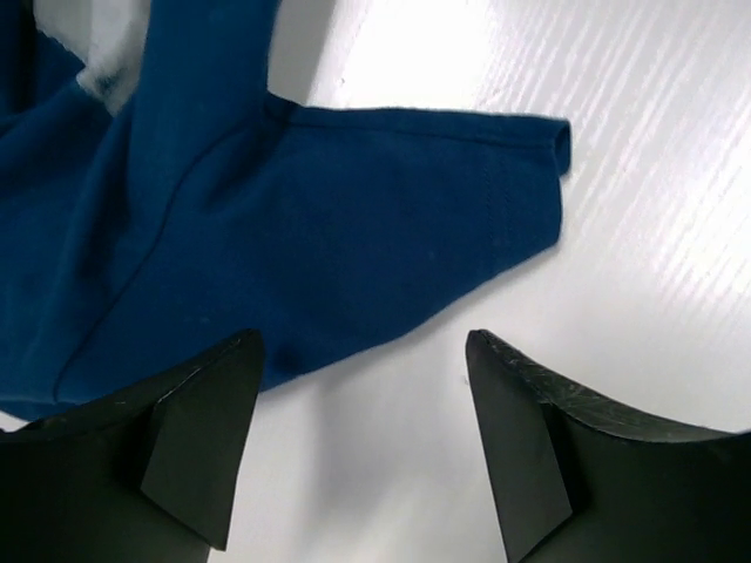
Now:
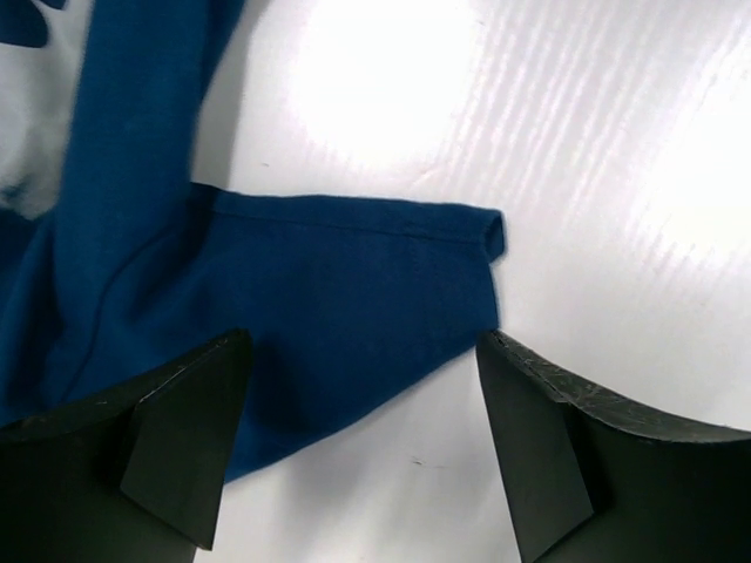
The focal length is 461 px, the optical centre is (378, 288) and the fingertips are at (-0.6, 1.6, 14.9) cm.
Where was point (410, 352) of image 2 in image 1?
[470, 261]
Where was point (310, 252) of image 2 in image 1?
[382, 159]
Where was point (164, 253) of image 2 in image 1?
[243, 150]
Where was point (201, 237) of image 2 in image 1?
[277, 142]
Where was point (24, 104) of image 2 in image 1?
[128, 2]
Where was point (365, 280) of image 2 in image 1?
[433, 186]
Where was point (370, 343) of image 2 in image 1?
[431, 250]
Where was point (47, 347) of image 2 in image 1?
[115, 235]
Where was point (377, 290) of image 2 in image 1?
[444, 196]
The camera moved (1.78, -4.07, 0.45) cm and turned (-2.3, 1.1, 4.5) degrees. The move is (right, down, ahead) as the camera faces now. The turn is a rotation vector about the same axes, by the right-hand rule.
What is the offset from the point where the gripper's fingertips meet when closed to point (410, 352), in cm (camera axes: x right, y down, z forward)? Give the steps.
In image 1: (470, 261)
Lens distortion: small
Without the rotation = (470, 261) rotated by (2.3, -1.1, -4.5) degrees = (458, 236)
Disparity in y = 236 - 352 = -116 px
Pixels from centre = 236 - 288 = -52 px
Depth = (focal length * move down - pixels from centre * move ahead) / disparity = (461 * (-4.07) - (-52) * 0.45) / (-116) = (-1876.27 - (-23.4)) / (-116) = -1852.87 / (-116) = 16.0 cm
Right of the camera = (x - centre x) * depth / focal length = (410 - 378) * 16.0 / 461 = 1.1 cm
Down from the camera = (y - centre y) * depth / focal length = (352 - 288) * 16.0 / 461 = 2.2 cm
Offset = (right, down, depth) - fingertips = (1.1, 2.2, 16.0) - (-0.6, 1.6, 14.9) = (1.7, 0.6, 1.1) cm
If I closed now, would that point be between the fingertips? maybe
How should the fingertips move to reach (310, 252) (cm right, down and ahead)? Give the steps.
In image 1: (382, 159)
Lens distortion: small
Without the rotation = (382, 159) rotated by (2.3, -1.1, -4.5) degrees = (362, 139)
Disparity in y = 139 - 252 = -113 px
Pixels from centre = 139 - 288 = -149 px
Depth = (focal length * move down - pixels from centre * move ahead) / disparity = (461 * (-4.07) - (-149) * 0.45) / (-113) = (-1876.27 - (-67.05)) / (-113) = -1809.22 / (-113) = 16.0 cm
Right of the camera = (x - centre x) * depth / focal length = (310 - 378) * 16.0 / 461 = -2.4 cm
Down from the camera = (y - centre y) * depth / focal length = (252 - 288) * 16.0 / 461 = -1.2 cm
Offset = (right, down, depth) - fingertips = (-2.4, -1.2, 16.0) - (-0.6, 1.6, 14.9) = (-1.8, -2.8, 1.1) cm
If I closed now, would that point be between the fingertips? no
